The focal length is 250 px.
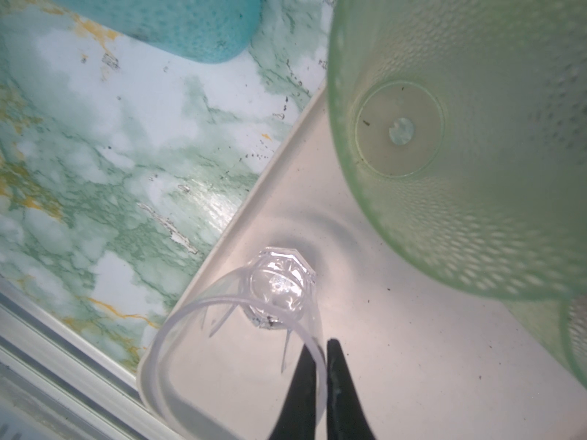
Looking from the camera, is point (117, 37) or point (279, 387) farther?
point (279, 387)

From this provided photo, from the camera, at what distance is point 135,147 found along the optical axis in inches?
6.13

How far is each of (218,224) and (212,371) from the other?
98 millimetres

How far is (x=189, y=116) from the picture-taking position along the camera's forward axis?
147 mm

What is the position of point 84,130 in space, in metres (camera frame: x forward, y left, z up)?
(0.158, 0.122, 0.050)

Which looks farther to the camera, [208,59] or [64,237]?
[64,237]

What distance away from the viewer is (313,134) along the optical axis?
13.6cm

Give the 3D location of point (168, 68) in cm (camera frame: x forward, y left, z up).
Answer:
(14.3, 6.8, 7.9)

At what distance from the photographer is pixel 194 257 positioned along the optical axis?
0.166m

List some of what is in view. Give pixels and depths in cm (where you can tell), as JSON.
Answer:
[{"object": "clear faceted glass", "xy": [277, 283]}, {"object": "tray floor", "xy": [403, 343], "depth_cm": 15.7}]

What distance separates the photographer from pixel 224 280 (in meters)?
0.162

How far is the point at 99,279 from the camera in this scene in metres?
0.179

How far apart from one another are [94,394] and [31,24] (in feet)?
0.744

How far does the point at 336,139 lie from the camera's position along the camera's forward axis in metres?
0.044

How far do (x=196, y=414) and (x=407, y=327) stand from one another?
0.160 meters

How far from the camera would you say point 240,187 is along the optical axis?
152 mm

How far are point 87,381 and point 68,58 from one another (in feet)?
0.664

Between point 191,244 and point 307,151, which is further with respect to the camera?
point 191,244
